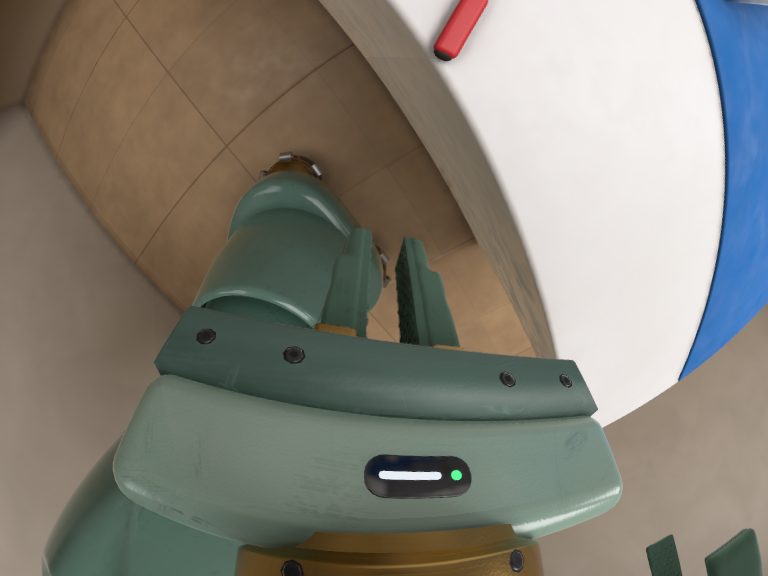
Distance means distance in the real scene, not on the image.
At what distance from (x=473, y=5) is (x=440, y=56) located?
3.2 cm

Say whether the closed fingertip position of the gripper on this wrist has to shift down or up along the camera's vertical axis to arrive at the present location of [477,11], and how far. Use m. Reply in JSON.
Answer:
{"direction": "up", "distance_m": 0.105}

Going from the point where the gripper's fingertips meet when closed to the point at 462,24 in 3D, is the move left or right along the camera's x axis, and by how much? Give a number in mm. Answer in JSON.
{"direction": "right", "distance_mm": 35}

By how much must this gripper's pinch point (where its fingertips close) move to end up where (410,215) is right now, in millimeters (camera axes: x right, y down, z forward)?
(84, -211, 763)

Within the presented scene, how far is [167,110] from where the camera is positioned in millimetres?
650

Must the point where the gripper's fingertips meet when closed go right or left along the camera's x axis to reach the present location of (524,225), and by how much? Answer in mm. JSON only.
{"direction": "right", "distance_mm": 85}

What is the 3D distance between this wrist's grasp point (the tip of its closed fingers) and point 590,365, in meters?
0.263

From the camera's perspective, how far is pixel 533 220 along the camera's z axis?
16.0 cm

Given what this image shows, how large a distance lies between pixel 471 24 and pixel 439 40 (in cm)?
1.8

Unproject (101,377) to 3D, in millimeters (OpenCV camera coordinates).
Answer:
(-1024, 325, 677)

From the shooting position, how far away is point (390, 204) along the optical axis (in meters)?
0.892

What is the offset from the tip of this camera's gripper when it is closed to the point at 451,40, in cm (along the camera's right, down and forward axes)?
(3.0, -9.1, -5.5)

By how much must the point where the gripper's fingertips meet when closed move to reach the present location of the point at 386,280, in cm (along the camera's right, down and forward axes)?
(0.8, -0.3, 75.2)

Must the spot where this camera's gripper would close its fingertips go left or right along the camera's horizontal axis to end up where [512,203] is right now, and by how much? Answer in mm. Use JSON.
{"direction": "right", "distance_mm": 74}

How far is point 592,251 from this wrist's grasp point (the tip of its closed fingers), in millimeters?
150

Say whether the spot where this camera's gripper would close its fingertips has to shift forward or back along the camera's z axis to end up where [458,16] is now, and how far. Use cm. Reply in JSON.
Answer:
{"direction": "back", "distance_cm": 6.3}

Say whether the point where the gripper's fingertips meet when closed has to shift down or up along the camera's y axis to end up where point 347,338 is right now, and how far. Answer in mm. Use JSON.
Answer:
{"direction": "down", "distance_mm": 31}

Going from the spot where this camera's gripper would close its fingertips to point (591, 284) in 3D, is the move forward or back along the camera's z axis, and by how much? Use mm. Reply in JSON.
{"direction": "forward", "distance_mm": 37}

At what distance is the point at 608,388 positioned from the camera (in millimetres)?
288
